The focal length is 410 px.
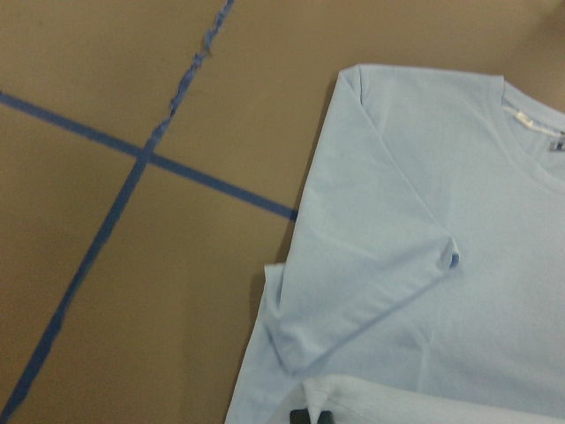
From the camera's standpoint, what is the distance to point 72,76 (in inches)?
14.39

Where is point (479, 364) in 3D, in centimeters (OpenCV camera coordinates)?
(16.1, 12.3, 33.5)

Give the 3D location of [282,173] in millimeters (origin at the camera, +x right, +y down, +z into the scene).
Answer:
(0, -36, 366)

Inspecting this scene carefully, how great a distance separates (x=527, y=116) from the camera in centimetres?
43.2

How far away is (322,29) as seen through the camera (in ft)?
1.41

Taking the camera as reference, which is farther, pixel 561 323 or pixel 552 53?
pixel 552 53

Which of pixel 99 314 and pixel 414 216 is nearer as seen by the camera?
pixel 99 314

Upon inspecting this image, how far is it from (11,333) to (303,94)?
1.021 feet

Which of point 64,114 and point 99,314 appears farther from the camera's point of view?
point 64,114

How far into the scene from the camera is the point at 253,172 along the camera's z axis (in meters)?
0.36

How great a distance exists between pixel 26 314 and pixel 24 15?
0.28m

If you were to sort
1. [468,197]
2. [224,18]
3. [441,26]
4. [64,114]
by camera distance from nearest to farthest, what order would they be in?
1. [64,114]
2. [468,197]
3. [224,18]
4. [441,26]

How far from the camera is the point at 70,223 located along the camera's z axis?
0.32 meters

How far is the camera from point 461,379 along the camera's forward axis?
32.8 centimetres

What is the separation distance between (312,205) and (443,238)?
12.2 cm

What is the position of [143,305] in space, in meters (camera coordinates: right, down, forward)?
(-0.106, 0.069, 0.311)

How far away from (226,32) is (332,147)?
159 mm

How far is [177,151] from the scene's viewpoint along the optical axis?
35.8 centimetres

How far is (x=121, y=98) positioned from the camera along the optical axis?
1.201 feet

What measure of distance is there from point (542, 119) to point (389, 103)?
17.0 centimetres

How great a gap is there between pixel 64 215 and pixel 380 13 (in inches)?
14.82

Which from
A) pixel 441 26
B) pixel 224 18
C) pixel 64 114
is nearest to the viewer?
pixel 64 114

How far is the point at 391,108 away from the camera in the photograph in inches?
16.05
